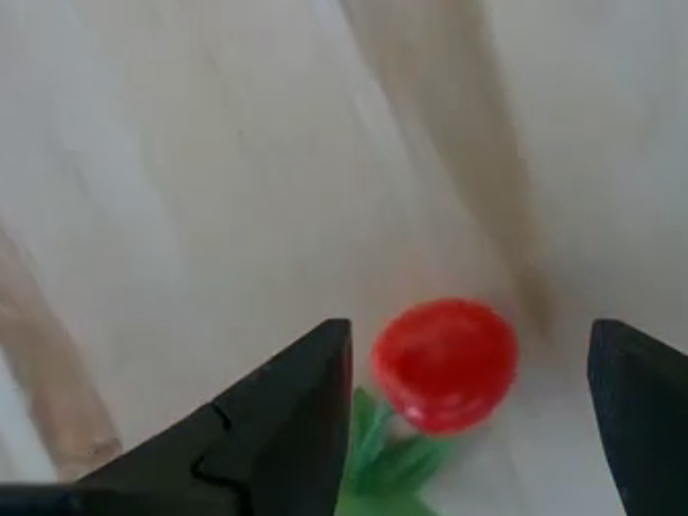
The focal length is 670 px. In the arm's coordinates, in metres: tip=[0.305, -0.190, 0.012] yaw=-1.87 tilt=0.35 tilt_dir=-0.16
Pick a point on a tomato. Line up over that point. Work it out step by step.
Tomato: pixel (444, 348)
Going straight down, the gripper lands at: (484, 348)
Offset right in the image: about -0.007 m
Offset up in the image: about 0.000 m
Image right, in the arm's axes = (cos(yaw), sin(yaw)) = (cos(-1.87), sin(-1.87)) = (-0.295, -0.956)
Image up, in the arm's axes = (-sin(yaw), cos(yaw)) = (0.956, -0.295)
Move = offset right * image right + offset up * image up = -0.007 * (-0.295, -0.956) + 0.000 * (0.956, -0.295) = (0.002, 0.007) m
Goal = tip + move = (0.305, -0.190) + (0.002, 0.007) = (0.307, -0.183) m
Length of the move = sqrt(0.002^2 + 0.007^2) = 0.007 m
Lined up before the move (within 0.02 m)? 0.007 < 0.02, so yes
